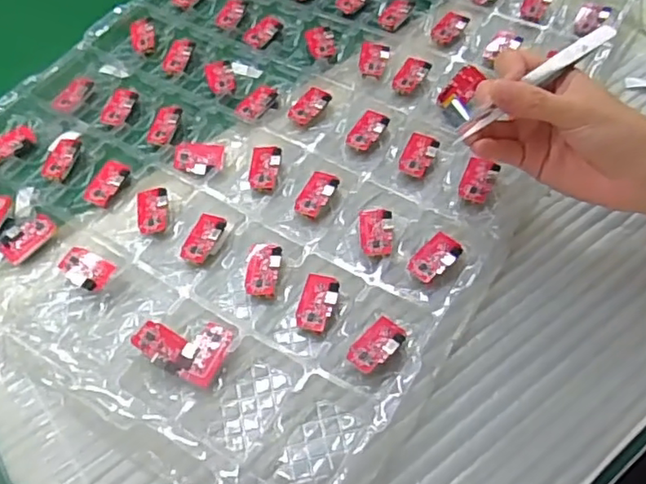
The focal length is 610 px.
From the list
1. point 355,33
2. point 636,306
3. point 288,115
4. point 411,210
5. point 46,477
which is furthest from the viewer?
point 355,33

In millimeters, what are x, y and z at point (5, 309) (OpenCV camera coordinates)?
(-195, 41, 375)

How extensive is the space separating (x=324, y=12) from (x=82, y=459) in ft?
1.28

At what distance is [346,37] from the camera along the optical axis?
0.50 meters

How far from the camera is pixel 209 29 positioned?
52.6 cm

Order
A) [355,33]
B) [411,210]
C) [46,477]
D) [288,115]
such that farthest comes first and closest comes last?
[355,33]
[288,115]
[411,210]
[46,477]

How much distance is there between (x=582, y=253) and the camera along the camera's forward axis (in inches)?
15.31

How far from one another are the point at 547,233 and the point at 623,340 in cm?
8.1

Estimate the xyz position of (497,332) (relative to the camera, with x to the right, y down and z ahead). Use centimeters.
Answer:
(10.4, 5.4, 36.3)

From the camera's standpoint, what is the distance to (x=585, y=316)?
1.196 feet

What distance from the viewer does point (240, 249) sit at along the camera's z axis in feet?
1.31

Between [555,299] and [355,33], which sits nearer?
[555,299]

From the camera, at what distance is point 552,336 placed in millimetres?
360

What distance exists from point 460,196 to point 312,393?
16.7 centimetres

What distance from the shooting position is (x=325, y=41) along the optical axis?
0.50m

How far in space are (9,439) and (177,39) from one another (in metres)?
0.33

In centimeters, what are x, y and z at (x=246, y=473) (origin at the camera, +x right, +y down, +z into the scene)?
(-4.0, 12.1, 32.1)

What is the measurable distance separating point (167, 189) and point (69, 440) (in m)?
0.17

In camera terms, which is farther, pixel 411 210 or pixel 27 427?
pixel 411 210

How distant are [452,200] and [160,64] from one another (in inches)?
10.55

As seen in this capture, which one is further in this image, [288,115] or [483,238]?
[288,115]

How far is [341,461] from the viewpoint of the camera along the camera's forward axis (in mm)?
326

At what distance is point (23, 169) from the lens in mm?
447
